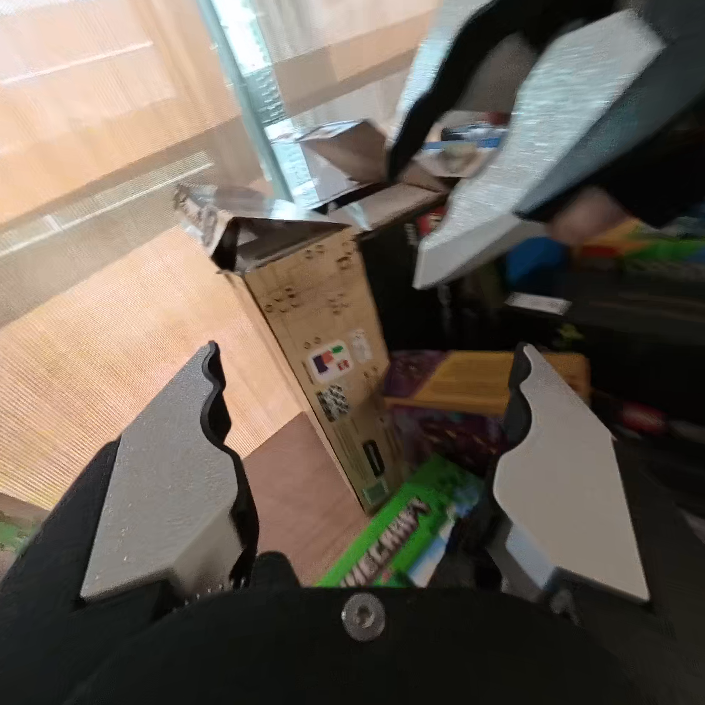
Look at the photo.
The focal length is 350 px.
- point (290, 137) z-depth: 46.0 cm
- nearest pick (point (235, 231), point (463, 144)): Point (235, 231)
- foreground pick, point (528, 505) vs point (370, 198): Point (528, 505)
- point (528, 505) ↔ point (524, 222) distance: 7.8 cm
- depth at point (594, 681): 3.9 cm
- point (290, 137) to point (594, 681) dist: 53.0 cm
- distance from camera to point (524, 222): 10.2 cm
